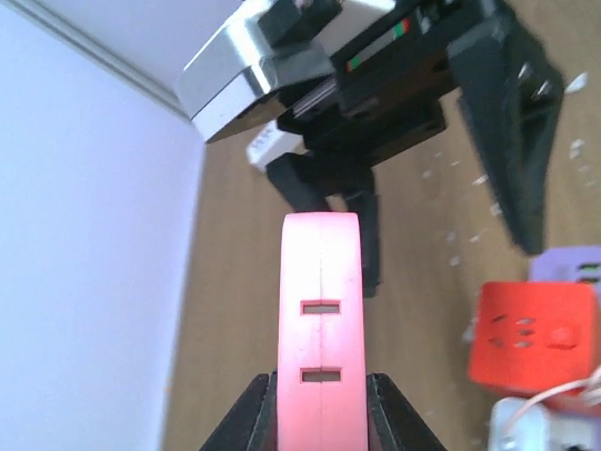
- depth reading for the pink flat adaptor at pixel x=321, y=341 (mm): 81
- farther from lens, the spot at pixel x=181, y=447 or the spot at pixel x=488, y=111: spot at pixel x=181, y=447
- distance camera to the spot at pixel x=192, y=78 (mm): 148
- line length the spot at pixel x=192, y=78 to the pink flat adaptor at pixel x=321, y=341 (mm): 105
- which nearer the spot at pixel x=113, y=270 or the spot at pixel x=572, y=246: spot at pixel x=572, y=246
